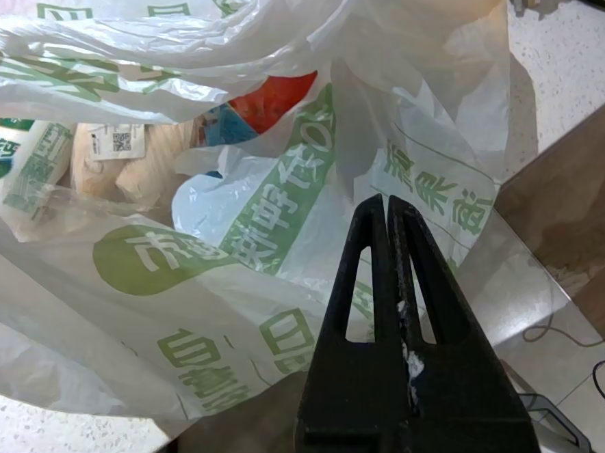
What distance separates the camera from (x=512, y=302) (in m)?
1.10

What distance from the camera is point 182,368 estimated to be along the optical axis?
21.0 cm

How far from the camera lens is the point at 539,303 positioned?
1098 mm

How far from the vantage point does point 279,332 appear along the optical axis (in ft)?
0.65

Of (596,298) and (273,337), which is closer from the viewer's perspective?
(273,337)

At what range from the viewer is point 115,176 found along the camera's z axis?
0.33 metres

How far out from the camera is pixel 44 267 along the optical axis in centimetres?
17.1

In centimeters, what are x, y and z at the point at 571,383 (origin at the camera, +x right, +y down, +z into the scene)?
(66.9, 39.3, 104.8)

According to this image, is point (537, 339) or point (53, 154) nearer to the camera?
point (53, 154)

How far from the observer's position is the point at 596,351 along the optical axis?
1058 mm

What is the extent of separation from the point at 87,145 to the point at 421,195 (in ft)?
0.77

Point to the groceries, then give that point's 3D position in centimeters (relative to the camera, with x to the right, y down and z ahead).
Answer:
[114, 160], at (-13.3, -4.8, 33.2)

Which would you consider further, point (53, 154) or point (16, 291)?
point (53, 154)

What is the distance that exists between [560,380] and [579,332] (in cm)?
13.4

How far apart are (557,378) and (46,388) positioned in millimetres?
1164

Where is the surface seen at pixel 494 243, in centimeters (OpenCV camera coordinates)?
(50.9, 4.5, 114.1)

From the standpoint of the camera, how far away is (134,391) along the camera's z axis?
0.725 feet

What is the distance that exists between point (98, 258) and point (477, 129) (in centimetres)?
20.8
